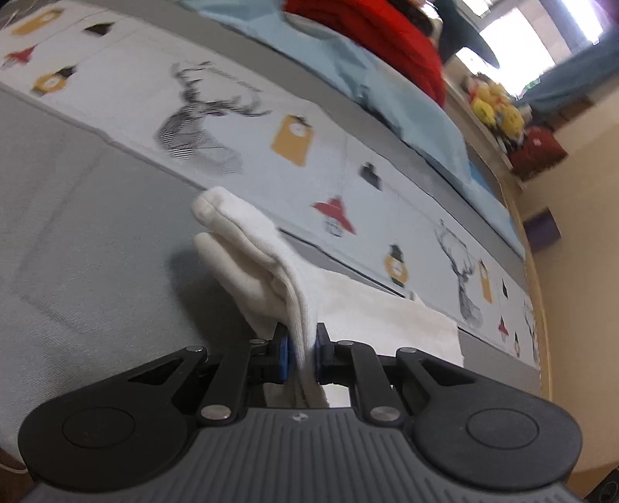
Prompt: what is distance of the white garment @ (271, 271) to the camera
Report lengths in inches. No need to be exact. Just the number.
Response: 6

Prompt: distance camera the bedspread @ (116, 97)
Report lengths in inches. No need to be exact. Just the number.
Response: 11

Prompt: depth of the spot at pixel (357, 138)
Report lengths in inches. No need to be exact. Just the number.
Response: 22

Prompt: How far does the camera sit from the spot at pixel (497, 294)? Report lengths in inches. No need to be exact. Just the number.
Response: 27

Prompt: In terms of distance to the camera, which is greater: the spot at pixel (129, 225) or the spot at pixel (221, 380)?
Response: spot at pixel (129, 225)

